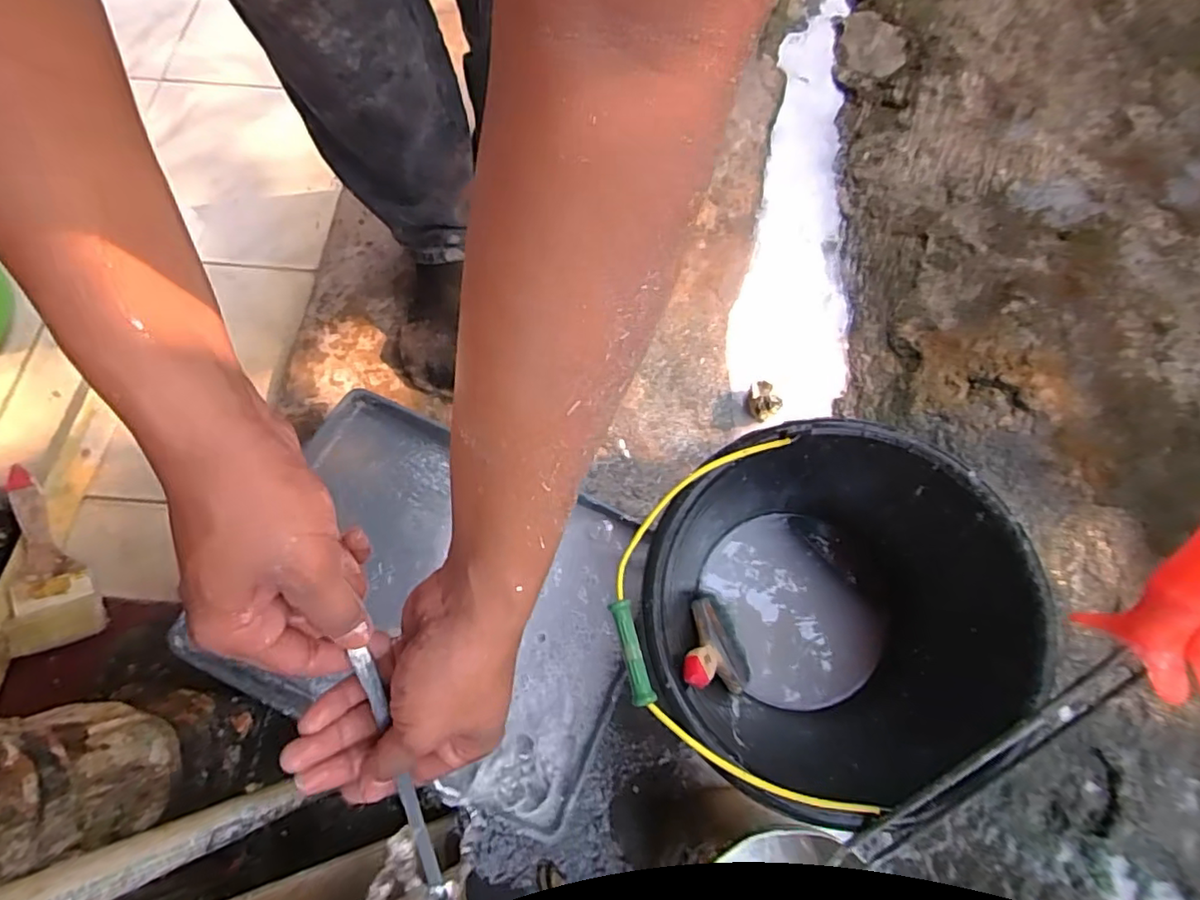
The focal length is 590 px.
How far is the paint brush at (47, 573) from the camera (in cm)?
56.3
